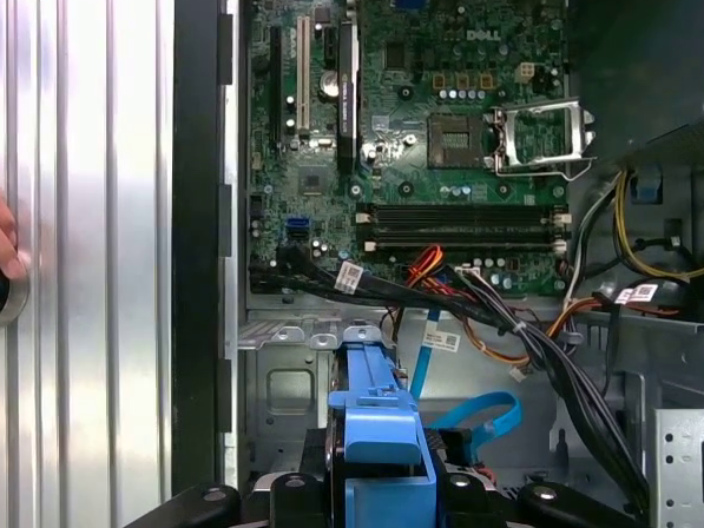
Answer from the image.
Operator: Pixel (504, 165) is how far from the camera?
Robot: Roughly 36.2 centimeters
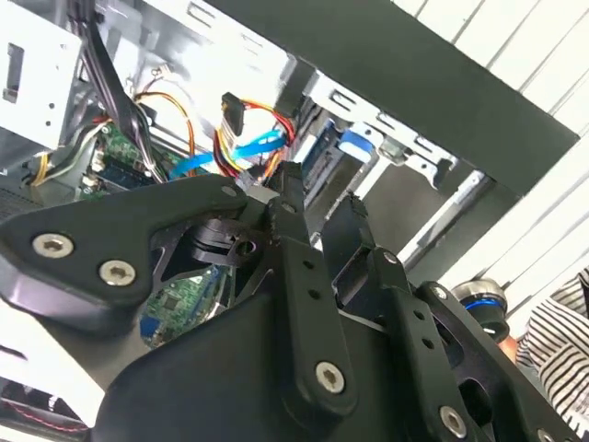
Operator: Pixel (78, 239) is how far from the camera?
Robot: Roughly 6.8 centimeters
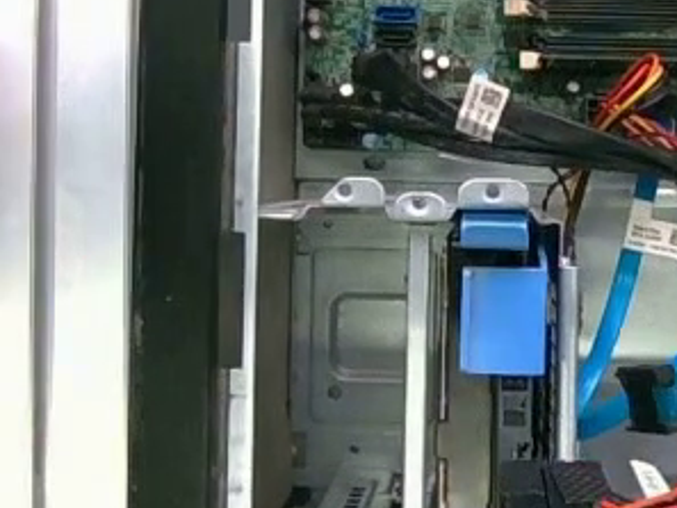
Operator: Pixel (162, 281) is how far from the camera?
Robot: Roughly 21.6 centimeters
